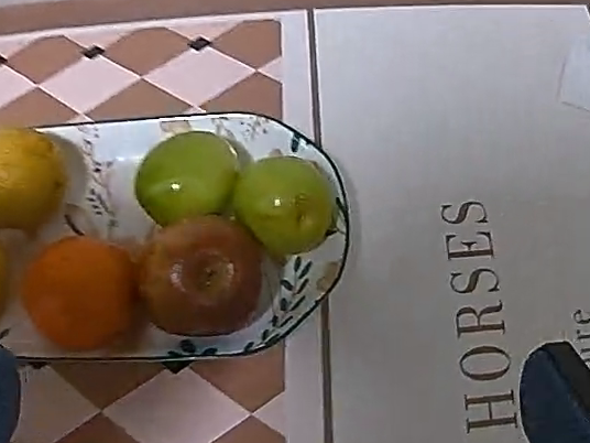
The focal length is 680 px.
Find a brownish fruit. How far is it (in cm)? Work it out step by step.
Location: (201, 266)
Edge pixels: (139, 276), (261, 276)
Apparent span = 261 - 139 = 122 px
True span: about 5.9 cm
Distance = focal length * true span / apparent span = 680 * 5.9 / 122 = 32.9 cm
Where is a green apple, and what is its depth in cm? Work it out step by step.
Location: (281, 201)
Edge pixels: (249, 164), (321, 240)
Apparent span = sqrt((321 - 249)^2 + (240 - 164)^2) = 105 px
True span: about 5.4 cm
Distance = focal length * true span / apparent span = 680 * 5.4 / 105 = 35.0 cm
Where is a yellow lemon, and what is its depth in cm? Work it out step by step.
Location: (11, 171)
Edge pixels: (16, 128), (16, 228)
Apparent span = 228 - 128 = 100 px
True span: about 5.8 cm
Distance = focal length * true span / apparent span = 680 * 5.8 / 100 = 39.4 cm
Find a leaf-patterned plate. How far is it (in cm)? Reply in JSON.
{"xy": [104, 155], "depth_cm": 42.4}
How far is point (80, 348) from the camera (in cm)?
33.5
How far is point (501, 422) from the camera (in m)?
0.324
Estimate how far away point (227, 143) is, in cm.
38.4
